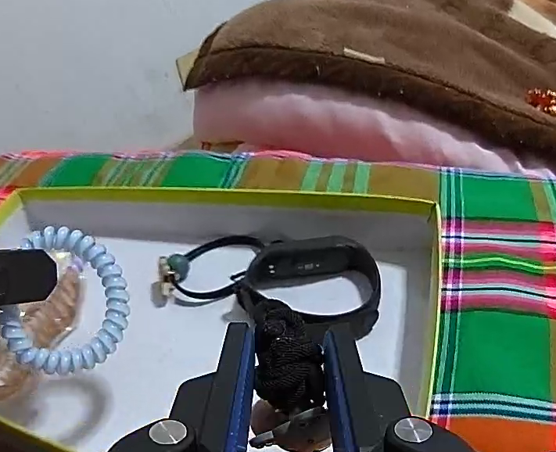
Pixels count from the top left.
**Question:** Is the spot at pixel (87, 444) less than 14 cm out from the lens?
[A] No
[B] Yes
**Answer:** A

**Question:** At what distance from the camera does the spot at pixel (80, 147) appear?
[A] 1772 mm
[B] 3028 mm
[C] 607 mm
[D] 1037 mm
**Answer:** D

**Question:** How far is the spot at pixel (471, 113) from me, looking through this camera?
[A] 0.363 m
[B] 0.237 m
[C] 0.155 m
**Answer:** A

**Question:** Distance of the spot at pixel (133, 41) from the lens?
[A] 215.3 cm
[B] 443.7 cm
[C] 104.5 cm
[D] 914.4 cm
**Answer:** C

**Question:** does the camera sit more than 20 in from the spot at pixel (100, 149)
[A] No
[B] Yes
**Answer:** B

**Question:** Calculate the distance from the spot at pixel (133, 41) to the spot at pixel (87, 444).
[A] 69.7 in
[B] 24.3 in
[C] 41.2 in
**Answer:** C

